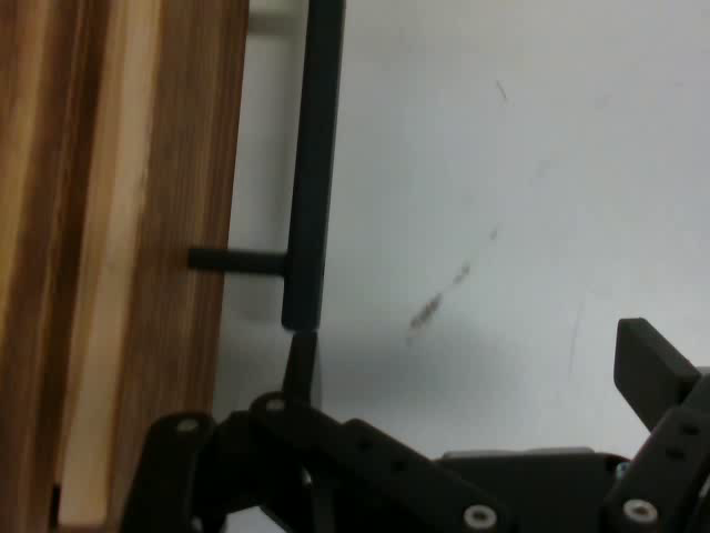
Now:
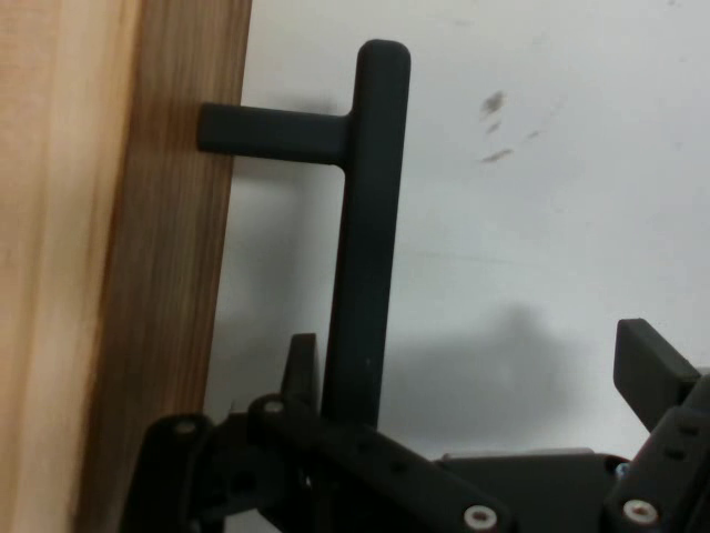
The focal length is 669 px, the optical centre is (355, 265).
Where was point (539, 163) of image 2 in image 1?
out of view
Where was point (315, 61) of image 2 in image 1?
out of view
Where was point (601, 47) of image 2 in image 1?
out of view
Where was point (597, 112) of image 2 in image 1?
out of view
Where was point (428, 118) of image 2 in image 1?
out of view
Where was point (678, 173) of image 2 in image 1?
out of view
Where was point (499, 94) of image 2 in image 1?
out of view
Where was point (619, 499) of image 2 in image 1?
on the gripper
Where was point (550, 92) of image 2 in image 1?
out of view
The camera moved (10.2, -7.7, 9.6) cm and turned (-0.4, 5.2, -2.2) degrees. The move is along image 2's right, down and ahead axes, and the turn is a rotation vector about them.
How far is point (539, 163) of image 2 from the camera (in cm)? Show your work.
Match in image 1: out of view, so can't triangulate
Depth by eye ≈ 24.1 cm
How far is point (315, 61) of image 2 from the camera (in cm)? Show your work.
Match in image 1: out of view, so can't triangulate
Depth by eye ≈ 24.6 cm
